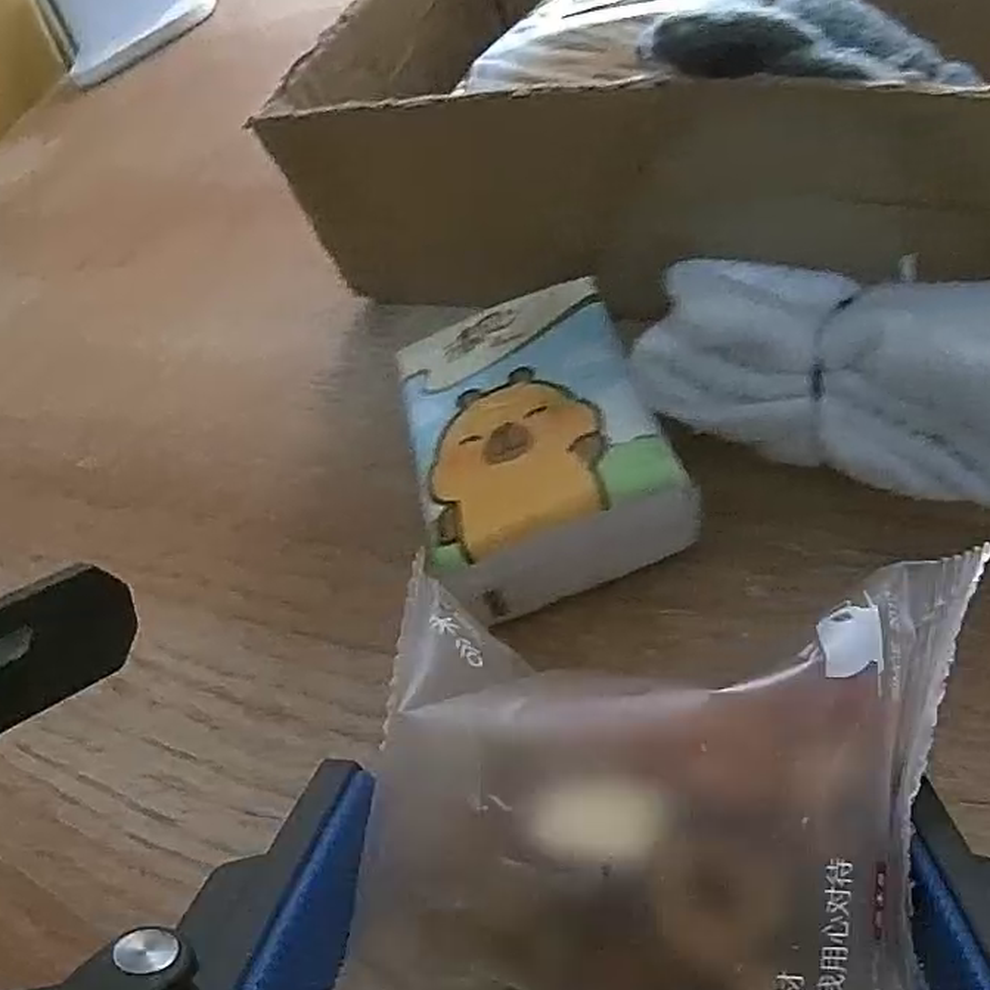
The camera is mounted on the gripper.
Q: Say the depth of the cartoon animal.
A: ~6.4 inches
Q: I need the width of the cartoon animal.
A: ~1.3 inches
